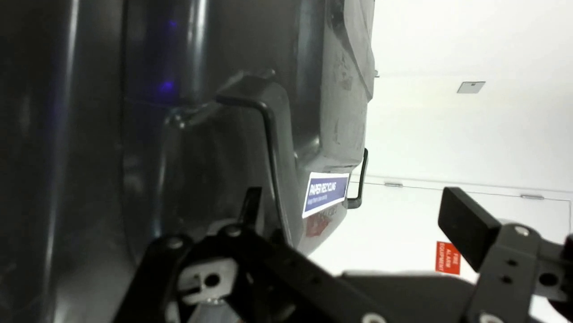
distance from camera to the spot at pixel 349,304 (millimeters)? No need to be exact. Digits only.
74
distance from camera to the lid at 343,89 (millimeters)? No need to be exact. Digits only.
257
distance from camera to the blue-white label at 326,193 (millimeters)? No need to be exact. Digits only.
300
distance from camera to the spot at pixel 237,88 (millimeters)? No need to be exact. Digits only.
140
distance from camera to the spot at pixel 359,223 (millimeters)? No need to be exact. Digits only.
2476
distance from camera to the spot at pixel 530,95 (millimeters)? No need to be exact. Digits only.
2071
